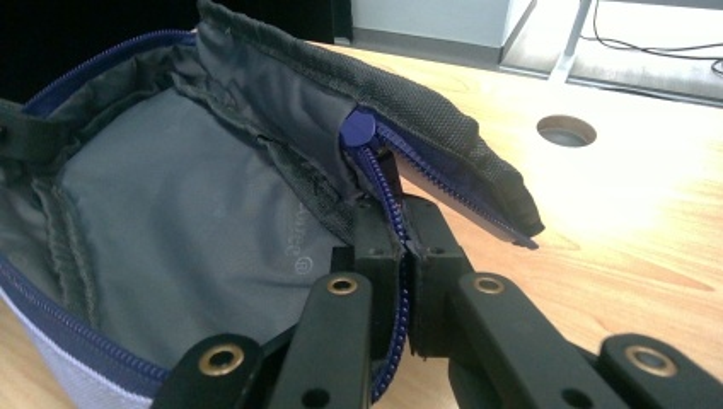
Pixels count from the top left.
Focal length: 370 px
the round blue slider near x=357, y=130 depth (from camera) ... 4.4 in
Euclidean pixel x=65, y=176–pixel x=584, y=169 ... 13.7 in
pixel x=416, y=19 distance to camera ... 62.8 in
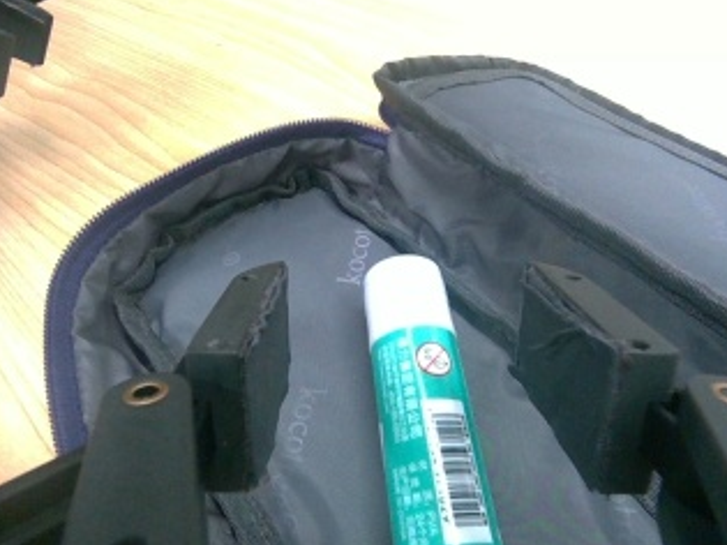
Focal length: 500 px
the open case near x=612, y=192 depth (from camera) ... 6.0 in
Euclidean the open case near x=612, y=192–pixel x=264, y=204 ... 5.0 in
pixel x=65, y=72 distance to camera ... 12.1 in
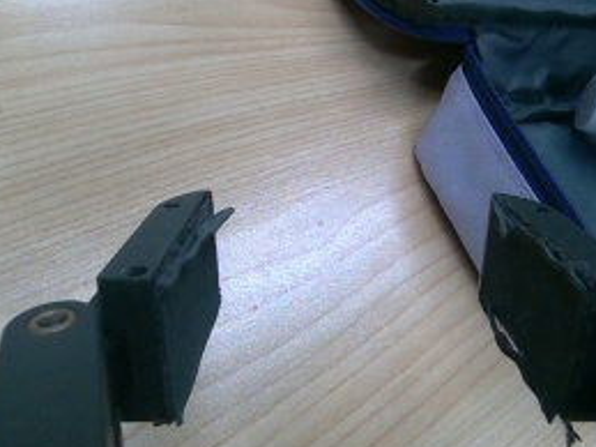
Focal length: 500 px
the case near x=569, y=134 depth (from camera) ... 8.8 in
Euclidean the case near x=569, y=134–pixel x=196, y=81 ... 6.6 in
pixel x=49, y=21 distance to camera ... 7.3 in
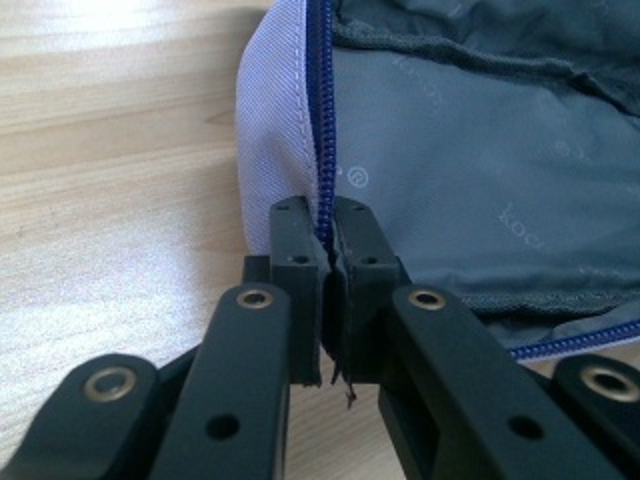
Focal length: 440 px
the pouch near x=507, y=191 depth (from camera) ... 8.8 in
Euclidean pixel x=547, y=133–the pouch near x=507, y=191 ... 2.2 in
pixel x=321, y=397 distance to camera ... 6.1 in
